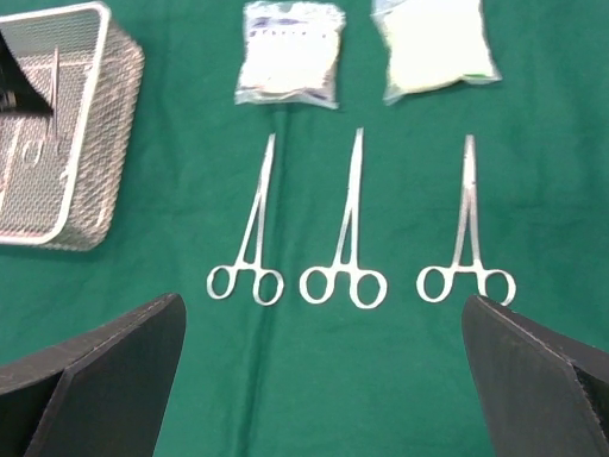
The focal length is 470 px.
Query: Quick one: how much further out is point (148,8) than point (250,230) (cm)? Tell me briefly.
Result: Roughly 11.2 centimeters.
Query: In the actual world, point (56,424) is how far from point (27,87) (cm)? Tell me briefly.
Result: Straight line: 48.5 centimeters.
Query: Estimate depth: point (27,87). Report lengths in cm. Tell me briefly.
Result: Roughly 47.2 centimeters from the viewpoint.
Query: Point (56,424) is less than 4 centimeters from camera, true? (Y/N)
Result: N
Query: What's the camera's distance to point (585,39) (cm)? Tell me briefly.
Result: About 36.6 centimeters from the camera.
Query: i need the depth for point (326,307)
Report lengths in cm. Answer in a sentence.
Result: The camera is 39.1 centimeters from point (326,307).
